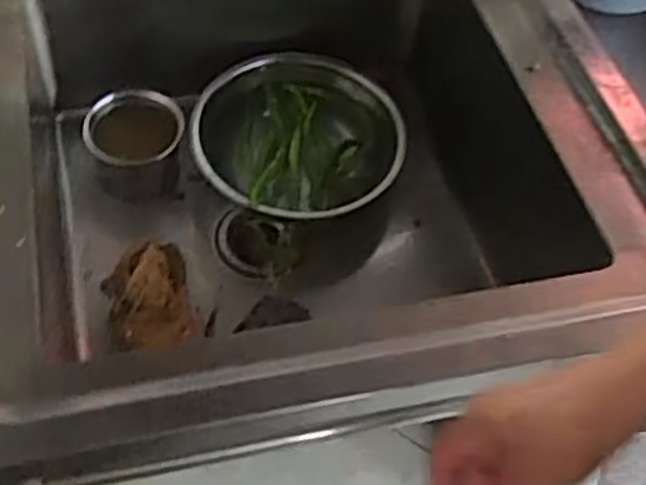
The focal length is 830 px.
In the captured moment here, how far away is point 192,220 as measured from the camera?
3.594 ft

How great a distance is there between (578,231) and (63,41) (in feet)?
2.245

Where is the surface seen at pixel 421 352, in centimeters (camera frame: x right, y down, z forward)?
(7.7, 8.8, 67.4)

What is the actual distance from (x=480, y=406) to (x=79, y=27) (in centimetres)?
75.9

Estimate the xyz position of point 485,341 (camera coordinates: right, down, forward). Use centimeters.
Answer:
(12.9, 7.9, 68.1)

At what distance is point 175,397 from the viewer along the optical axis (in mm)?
639

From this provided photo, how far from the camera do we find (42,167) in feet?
3.593

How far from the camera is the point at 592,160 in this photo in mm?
814

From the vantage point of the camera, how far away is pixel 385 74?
3.637ft

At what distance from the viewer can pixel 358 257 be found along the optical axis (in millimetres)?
1076

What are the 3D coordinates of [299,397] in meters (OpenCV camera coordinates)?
(-0.020, 0.120, 0.647)

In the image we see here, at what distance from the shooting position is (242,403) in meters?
0.645

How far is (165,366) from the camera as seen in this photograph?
25.54 inches

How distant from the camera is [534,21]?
936 millimetres

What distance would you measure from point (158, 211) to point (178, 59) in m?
0.217
